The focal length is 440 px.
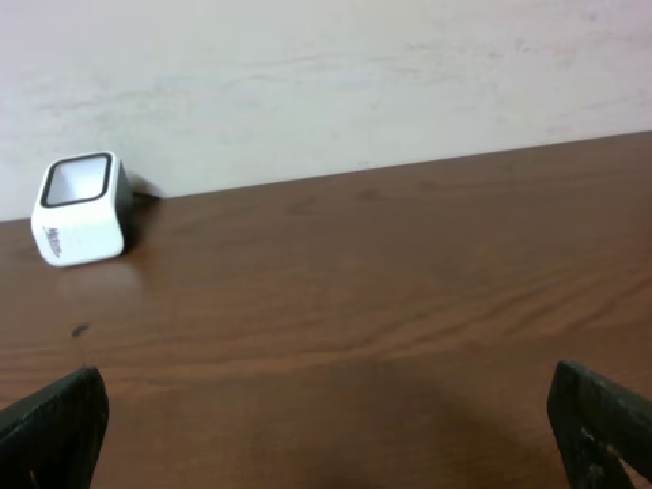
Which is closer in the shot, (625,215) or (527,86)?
(625,215)

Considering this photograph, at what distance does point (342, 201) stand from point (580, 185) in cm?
27.5

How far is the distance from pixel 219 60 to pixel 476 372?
444 millimetres

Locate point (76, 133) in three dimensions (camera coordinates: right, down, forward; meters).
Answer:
(-0.317, -0.141, 0.552)

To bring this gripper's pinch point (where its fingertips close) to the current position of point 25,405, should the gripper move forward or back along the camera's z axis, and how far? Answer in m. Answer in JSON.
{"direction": "back", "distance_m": 0.021}

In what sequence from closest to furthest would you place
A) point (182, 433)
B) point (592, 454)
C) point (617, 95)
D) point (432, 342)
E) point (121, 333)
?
point (592, 454) < point (182, 433) < point (432, 342) < point (121, 333) < point (617, 95)

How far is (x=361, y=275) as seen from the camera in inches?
16.05

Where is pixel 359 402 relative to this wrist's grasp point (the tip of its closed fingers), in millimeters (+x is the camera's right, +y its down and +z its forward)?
(23, 69, 194)

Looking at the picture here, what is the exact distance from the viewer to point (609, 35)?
54.8cm

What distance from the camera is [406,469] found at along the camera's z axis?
247 mm

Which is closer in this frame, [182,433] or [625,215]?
[182,433]

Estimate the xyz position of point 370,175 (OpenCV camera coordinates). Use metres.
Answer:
(0.059, -0.093, 0.596)

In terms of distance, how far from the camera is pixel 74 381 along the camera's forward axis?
0.280 ft

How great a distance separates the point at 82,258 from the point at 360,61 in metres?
0.40

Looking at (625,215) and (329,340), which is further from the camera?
(625,215)

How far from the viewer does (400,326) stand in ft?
1.13

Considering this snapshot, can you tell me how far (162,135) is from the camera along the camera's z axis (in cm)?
56.2

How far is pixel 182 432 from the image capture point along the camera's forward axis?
28.2cm

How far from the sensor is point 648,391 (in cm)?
27.3

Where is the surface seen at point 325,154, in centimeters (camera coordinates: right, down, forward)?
(-0.1, -12.2, 59.5)

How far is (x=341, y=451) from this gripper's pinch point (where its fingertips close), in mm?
187

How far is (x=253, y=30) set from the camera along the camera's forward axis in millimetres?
510

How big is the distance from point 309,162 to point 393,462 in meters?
0.42

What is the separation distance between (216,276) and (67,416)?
13.95 inches

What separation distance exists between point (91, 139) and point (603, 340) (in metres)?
0.59

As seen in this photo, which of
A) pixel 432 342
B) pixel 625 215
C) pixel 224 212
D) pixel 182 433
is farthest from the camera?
pixel 224 212

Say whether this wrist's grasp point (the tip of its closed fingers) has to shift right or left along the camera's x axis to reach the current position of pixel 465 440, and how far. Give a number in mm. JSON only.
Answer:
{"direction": "right", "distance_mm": 83}
